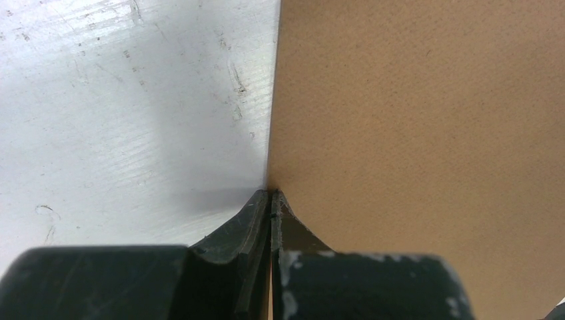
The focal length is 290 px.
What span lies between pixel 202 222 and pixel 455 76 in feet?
0.456

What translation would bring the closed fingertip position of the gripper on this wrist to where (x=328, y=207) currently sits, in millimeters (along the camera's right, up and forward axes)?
(31, -7, 9)

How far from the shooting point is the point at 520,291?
241 mm

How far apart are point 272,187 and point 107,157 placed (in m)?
0.074

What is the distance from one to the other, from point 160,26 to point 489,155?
17.4 cm

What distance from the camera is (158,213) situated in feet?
0.448

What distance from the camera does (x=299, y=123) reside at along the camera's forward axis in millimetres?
130

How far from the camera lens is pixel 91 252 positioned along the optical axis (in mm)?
33

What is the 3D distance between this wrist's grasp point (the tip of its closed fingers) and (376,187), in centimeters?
5.8

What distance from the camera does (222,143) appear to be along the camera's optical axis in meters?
0.128

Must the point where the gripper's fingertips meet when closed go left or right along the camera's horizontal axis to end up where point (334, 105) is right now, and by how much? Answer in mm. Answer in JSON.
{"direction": "right", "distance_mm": 29}

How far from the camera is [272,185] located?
0.478 ft

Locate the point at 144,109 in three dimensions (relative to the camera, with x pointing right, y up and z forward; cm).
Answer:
(-5.3, 2.1, 11.1)

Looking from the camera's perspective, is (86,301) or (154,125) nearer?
(86,301)

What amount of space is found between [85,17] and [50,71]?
0.022m

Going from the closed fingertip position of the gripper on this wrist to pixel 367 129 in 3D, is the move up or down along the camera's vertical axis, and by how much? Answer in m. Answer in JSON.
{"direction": "up", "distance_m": 0.033}

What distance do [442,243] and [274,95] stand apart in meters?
0.156

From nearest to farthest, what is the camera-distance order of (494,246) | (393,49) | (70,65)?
(70,65)
(393,49)
(494,246)

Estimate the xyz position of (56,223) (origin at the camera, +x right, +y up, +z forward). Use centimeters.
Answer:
(-9.8, -2.6, 12.4)

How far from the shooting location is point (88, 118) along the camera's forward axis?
107 millimetres

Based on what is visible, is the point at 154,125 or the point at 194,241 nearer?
the point at 154,125

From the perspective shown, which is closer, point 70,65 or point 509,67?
point 70,65

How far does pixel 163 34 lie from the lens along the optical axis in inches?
3.96

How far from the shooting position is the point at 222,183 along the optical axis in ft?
0.453

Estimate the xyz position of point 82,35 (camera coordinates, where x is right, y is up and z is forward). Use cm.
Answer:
(-6.6, 4.3, 9.4)

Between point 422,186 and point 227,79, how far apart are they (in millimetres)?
122

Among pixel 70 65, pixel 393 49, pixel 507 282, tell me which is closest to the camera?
pixel 70 65
